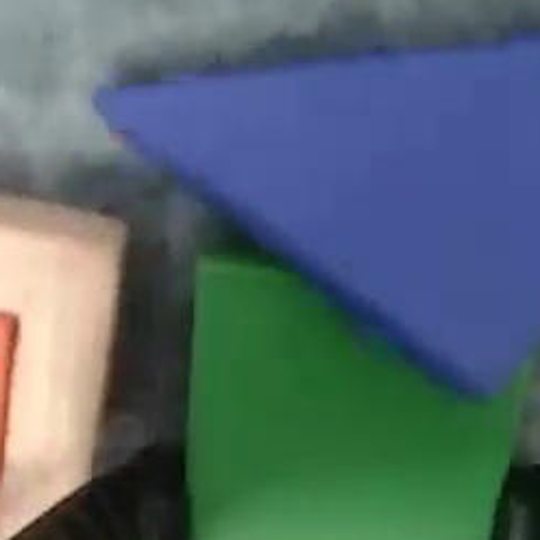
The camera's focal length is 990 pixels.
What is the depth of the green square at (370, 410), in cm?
10.6
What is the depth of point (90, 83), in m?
0.103
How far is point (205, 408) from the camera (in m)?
0.107
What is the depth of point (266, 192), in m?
0.095
